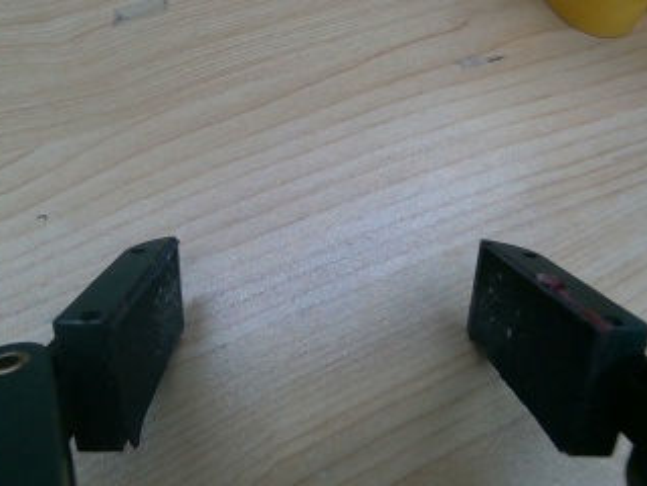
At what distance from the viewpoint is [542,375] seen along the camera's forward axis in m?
0.076

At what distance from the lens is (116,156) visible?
0.417ft

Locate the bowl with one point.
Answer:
(601, 13)

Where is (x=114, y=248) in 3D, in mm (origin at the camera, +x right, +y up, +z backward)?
(-56, -1, -113)

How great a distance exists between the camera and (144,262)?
0.252ft

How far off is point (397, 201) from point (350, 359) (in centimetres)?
4.8

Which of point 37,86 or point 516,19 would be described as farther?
point 516,19

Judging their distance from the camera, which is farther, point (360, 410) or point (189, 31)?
point (189, 31)

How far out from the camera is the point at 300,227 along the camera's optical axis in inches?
4.80

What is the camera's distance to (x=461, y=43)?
166 mm

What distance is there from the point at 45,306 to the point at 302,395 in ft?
0.221

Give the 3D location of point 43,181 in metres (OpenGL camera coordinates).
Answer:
(-0.082, 0.018, -0.121)

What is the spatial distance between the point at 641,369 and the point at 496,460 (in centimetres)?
4.4

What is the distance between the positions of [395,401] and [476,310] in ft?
0.092

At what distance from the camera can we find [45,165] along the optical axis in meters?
0.123

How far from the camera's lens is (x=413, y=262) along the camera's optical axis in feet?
0.395

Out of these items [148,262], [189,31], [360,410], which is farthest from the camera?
[189,31]

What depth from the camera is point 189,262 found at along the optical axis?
11.4 centimetres
